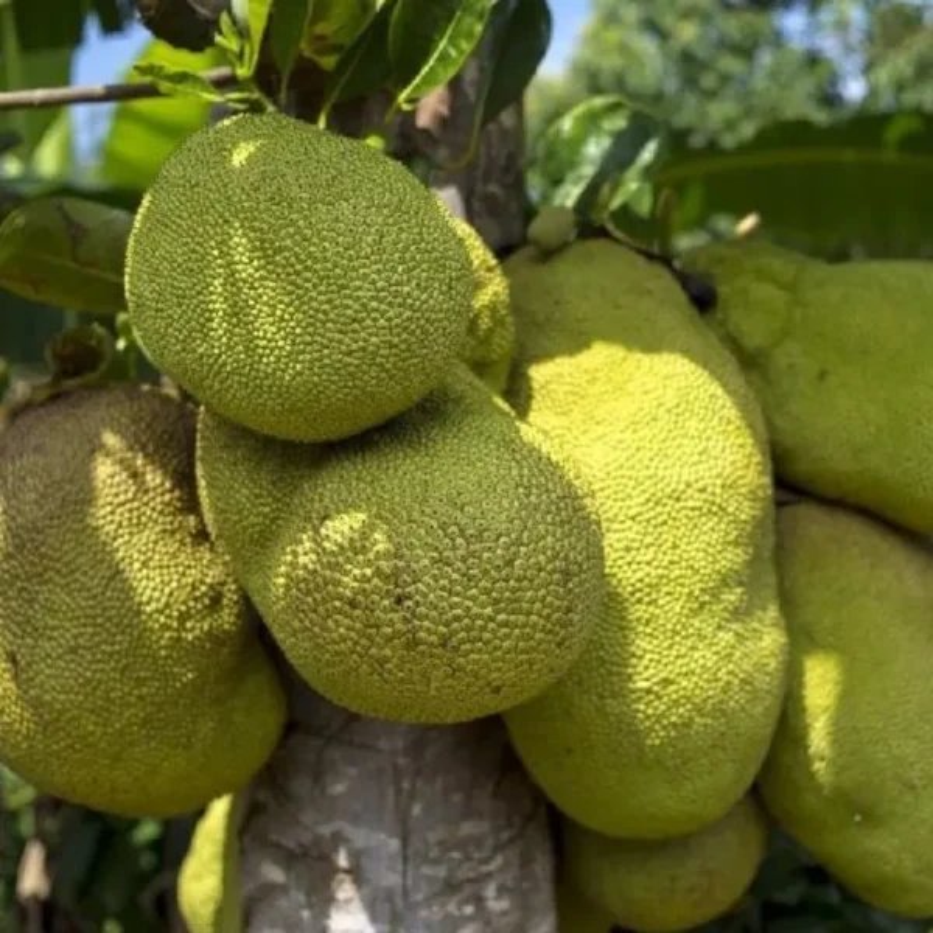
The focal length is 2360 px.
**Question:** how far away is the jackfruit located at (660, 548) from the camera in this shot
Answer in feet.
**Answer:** 5.6 feet.

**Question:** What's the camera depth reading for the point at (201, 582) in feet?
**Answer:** 5.5 feet.

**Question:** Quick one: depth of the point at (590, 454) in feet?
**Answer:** 5.6 feet.

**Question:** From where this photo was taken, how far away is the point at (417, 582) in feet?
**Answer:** 4.9 feet.

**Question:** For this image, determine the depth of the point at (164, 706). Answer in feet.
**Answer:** 5.5 feet.

